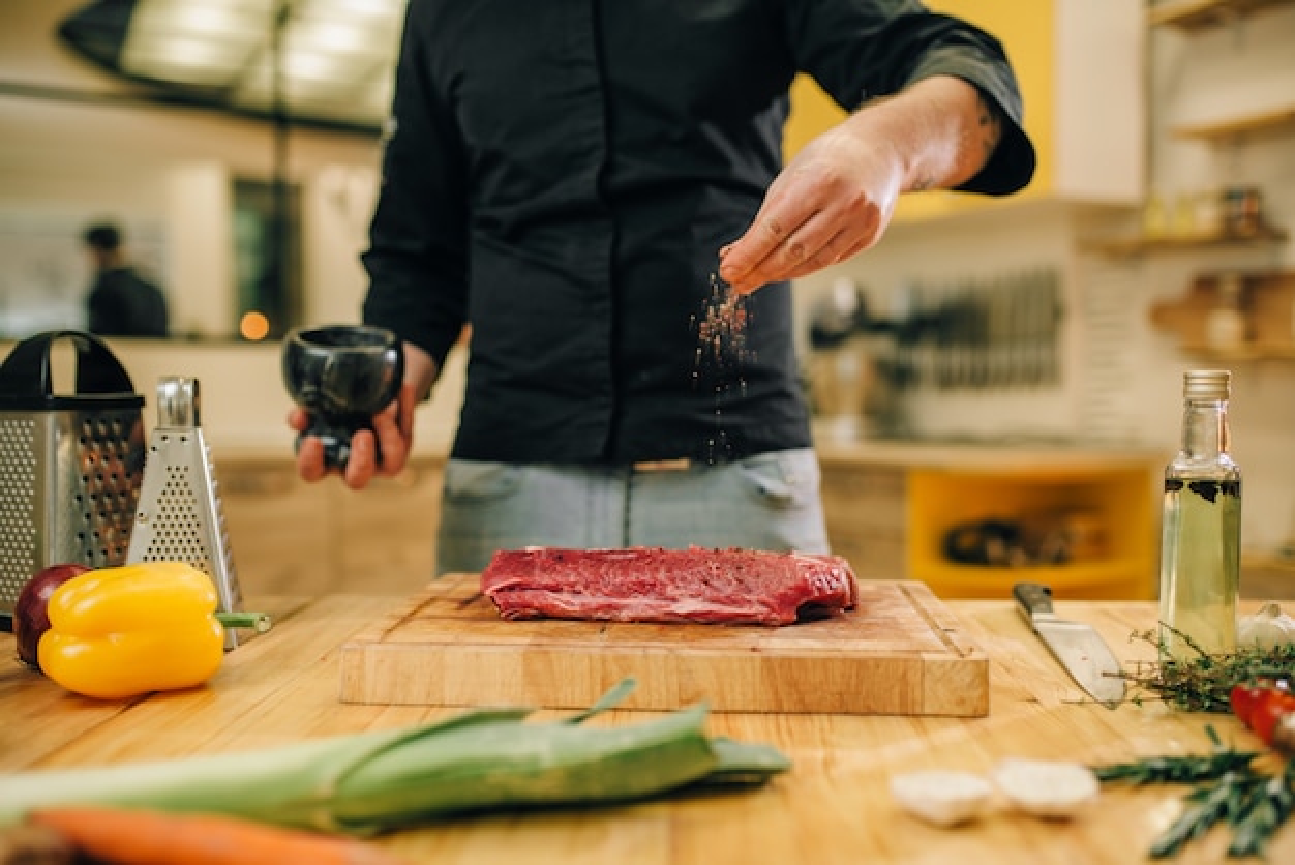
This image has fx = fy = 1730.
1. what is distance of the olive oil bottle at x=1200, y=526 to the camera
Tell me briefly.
40.0 inches from the camera.
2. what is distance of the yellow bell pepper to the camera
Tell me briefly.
40.1 inches from the camera.
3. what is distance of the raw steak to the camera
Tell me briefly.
44.2 inches from the camera.
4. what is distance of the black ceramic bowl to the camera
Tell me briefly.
48.0 inches from the camera.
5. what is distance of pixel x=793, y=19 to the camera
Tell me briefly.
52.3 inches from the camera.
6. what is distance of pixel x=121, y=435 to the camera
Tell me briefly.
47.1 inches from the camera.
